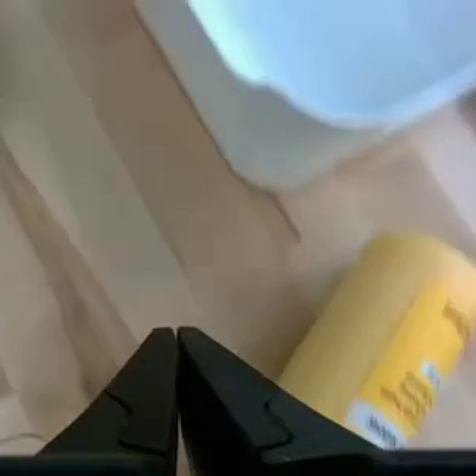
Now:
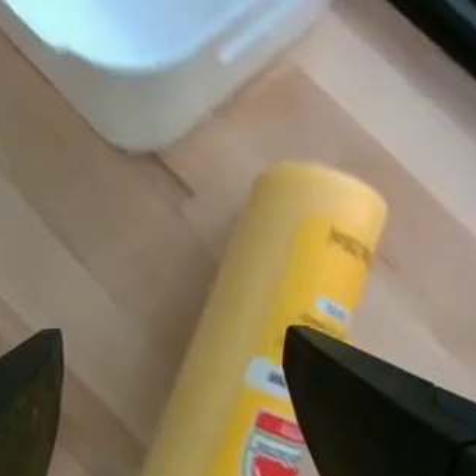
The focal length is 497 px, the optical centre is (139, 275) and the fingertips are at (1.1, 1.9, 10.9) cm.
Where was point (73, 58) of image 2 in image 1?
[271, 95]
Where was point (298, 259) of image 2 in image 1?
[410, 320]
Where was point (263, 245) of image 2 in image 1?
[377, 301]
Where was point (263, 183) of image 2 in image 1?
[386, 243]
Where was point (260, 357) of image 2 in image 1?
[362, 402]
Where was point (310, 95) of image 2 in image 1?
[422, 177]
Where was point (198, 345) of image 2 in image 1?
[288, 377]
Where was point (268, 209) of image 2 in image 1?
[387, 268]
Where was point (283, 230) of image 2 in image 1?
[400, 291]
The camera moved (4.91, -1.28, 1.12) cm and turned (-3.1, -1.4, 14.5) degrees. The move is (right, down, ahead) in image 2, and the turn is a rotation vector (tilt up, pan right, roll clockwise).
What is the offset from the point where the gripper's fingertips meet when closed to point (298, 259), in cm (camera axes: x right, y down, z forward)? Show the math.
Match in image 1: (410, 320)
Lens distortion: small
With the camera's turn undone = (410, 320) rotated by (3.1, 1.4, -14.5) degrees = (425, 222)
Disparity in x = 425 − 298 = 127 px
Pixels from centre = 425 − 139 = 286 px
Depth = (focal length × move right − pixels from centre × move ahead) ÷ disparity = (497 × 4.91 − 286 × 1.12) ÷ 127 = (2440.27 − 320.32) ÷ 127 = 2119.95 ÷ 127 = 16.7 cm
Right of the camera = (x − centre x) × depth ÷ focal length = (298 − 139) × 16.7 ÷ 497 = 5.3 cm
Down from the camera = (y − centre y) × depth ÷ focal length = (259 − 275) × 16.7 ÷ 497 = -0.5 cm
From the fingertips = (right, down, depth) − fingertips = (5.3, -0.5, 16.7) − (1.1, 1.9, 10.9) = (4.2, -2.4, 5.8) cm
Is that point where the fingertips would close? no
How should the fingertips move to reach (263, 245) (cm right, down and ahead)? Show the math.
Match in image 1: (377, 301)
Lens distortion: small
With the camera's turn undone = (377, 301) rotated by (3.1, 1.4, -14.5) degrees = (388, 212)
Disparity in x = 388 − 263 = 125 px
Pixels from centre = 388 − 139 = 249 px
Depth = (focal length × move right − pixels from centre × move ahead) ÷ disparity = (497 × 4.91 − 249 × 1.12) ÷ 125 = (2440.27 − 278.88) ÷ 125 = 2161.39 ÷ 125 = 17.3 cm
Right of the camera = (x − centre x) × depth ÷ focal length = (263 − 139) × 17.3 ÷ 497 = 4.3 cm
Down from the camera = (y − centre y) × depth ÷ focal length = (245 − 275) × 17.3 ÷ 497 = -1.0 cm
From the fingertips = (right, down, depth) − fingertips = (4.3, -1.0, 17.3) − (1.1, 1.9, 10.9) = (3.2, -2.9, 6.4) cm
Is that point where the fingertips would close? no
